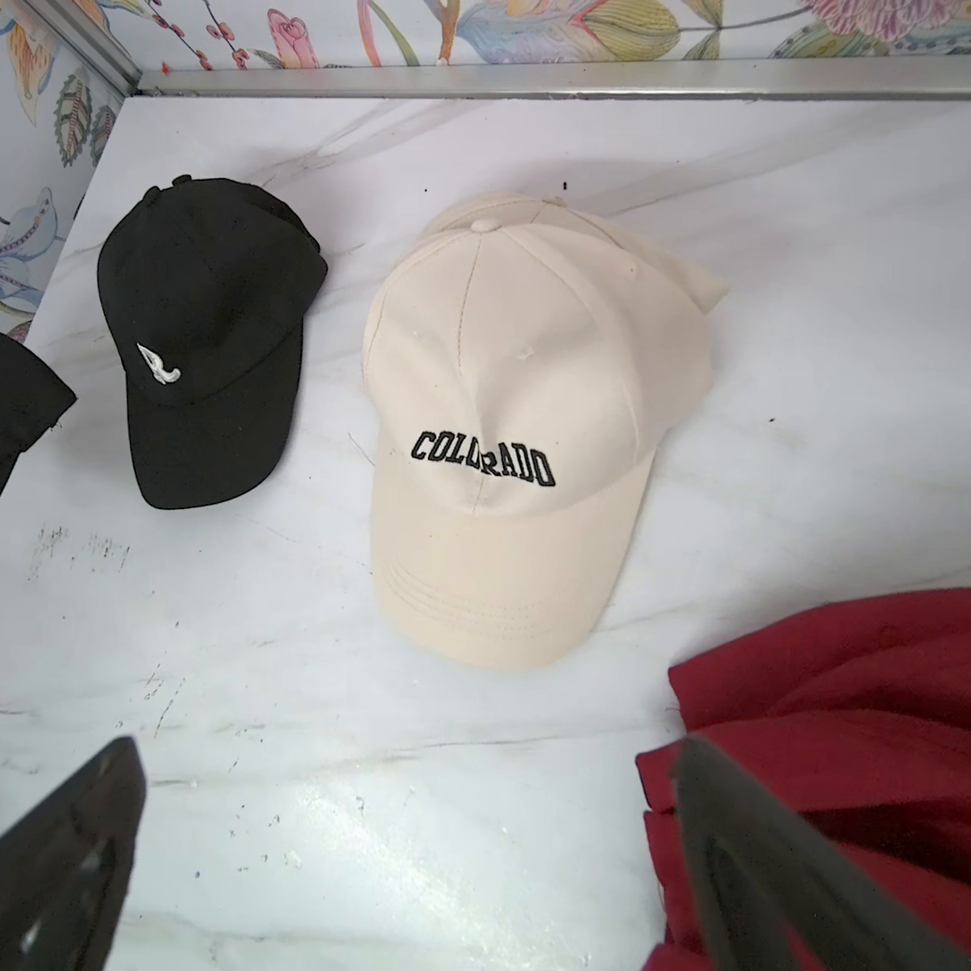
how much to nudge the hand left or right for the black cap at pixel (x=210, y=271)
=> 13.5 centimetres to the left
Can you tell how far the black cap at pixel (x=210, y=271) is from the camera?
=> 36.9 centimetres
How far do you have to raise or lower the gripper, in its own frame, to point straight at the black cap at pixel (x=210, y=271)?
=> 3.3 centimetres up
